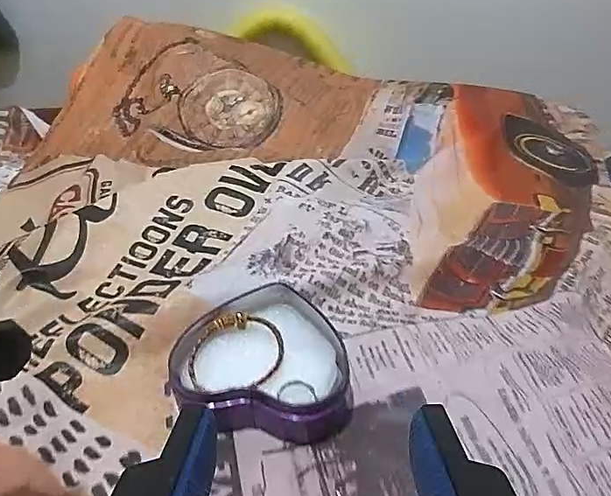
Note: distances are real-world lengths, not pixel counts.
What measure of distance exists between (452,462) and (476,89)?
78.2cm

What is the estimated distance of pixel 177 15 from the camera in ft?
4.660

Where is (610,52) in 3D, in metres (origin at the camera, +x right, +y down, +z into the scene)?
(0.826, -0.550, 1.242)

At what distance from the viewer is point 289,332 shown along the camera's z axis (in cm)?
32.3

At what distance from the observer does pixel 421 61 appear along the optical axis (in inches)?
54.59

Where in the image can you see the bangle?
[237, 357]

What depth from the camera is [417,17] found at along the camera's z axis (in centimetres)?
131.8

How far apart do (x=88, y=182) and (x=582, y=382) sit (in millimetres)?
518

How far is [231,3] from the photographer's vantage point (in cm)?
138.0

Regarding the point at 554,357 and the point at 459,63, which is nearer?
the point at 554,357

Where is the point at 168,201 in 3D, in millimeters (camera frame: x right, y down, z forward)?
(-114, -39, 441)

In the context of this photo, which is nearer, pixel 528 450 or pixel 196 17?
pixel 528 450

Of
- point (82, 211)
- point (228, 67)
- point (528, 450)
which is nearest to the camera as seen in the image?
point (528, 450)

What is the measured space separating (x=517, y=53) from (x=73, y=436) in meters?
1.405

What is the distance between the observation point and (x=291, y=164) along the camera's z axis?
0.491 m

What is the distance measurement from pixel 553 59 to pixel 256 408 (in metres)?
1.372

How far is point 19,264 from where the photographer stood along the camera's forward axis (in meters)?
0.368

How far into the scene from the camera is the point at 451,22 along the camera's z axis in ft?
4.285
